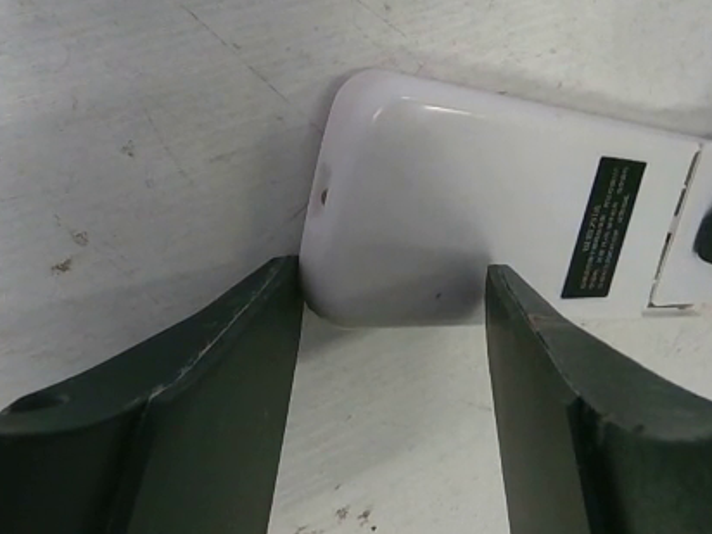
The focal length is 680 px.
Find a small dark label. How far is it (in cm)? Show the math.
Pixel: (609, 215)
Edges: (583, 298), (624, 159)
Size in pixels = √((624 − 583)² + (298 − 159)²) = 145 px
True size ≈ 3.7 cm
Depth = focal length × true size / size in pixels = 680 × 3.7 / 145 = 17.4 cm
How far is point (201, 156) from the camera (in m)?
0.135
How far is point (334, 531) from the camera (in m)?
0.183
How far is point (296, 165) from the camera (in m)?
0.145
